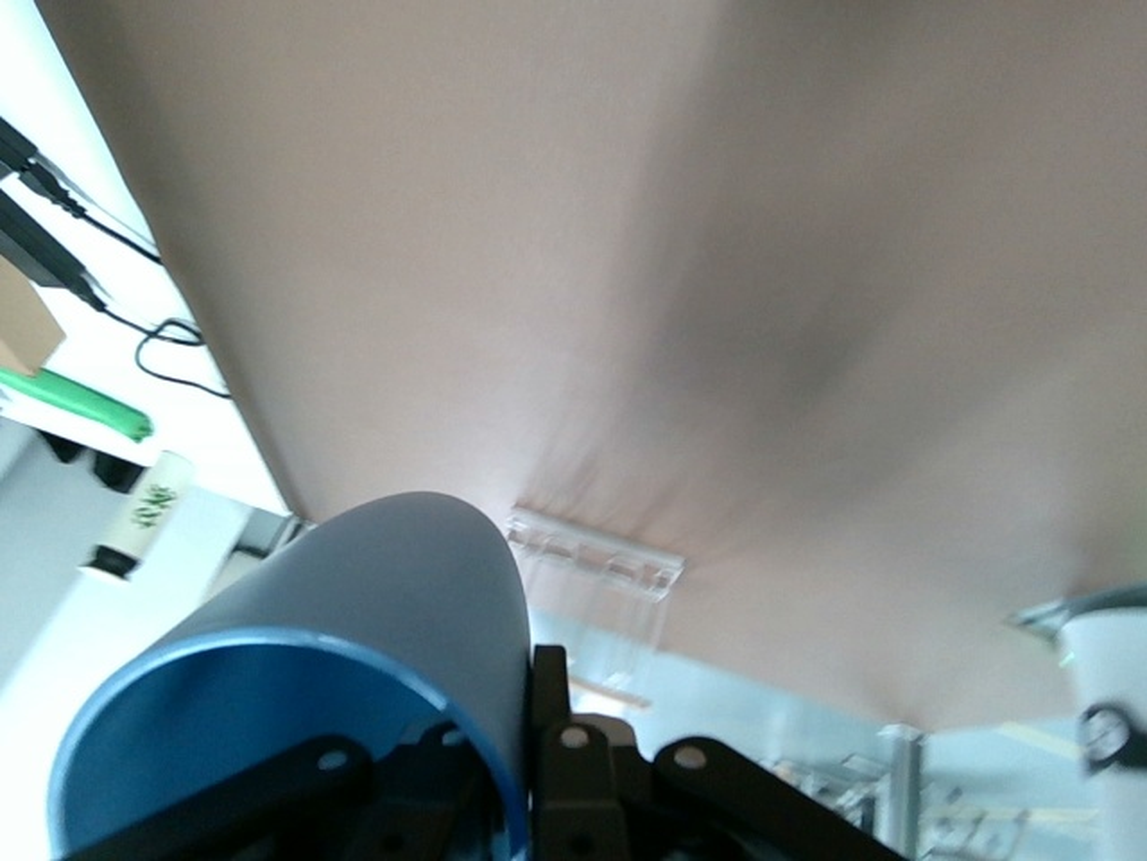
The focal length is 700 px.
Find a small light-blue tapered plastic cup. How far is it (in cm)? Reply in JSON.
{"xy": [384, 626], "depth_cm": 11.3}
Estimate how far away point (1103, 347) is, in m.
0.413
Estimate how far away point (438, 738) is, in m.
0.117
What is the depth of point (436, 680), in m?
0.109
